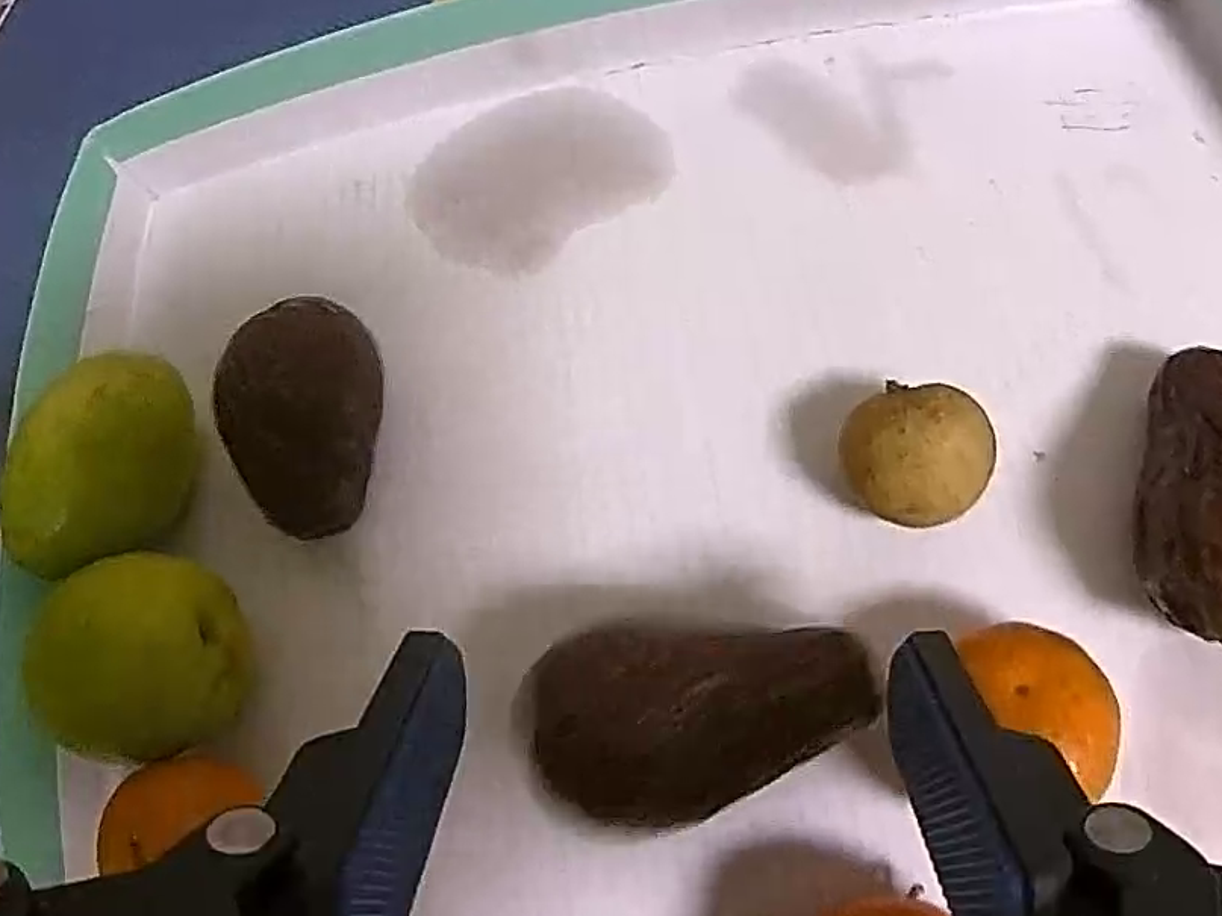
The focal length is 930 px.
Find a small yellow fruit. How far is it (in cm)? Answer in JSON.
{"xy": [918, 453], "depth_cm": 14.5}
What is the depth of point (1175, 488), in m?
0.137
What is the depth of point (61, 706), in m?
0.139
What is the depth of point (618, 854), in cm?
14.7
